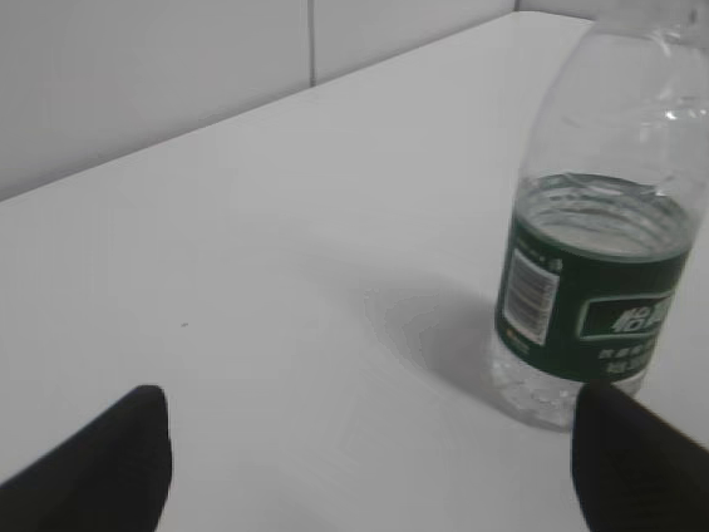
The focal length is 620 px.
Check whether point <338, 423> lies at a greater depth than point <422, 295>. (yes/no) no
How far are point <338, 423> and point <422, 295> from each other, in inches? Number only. 3.3
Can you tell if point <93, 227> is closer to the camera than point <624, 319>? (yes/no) no
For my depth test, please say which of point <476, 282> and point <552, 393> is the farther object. point <476, 282>
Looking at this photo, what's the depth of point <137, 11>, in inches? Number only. 15.6
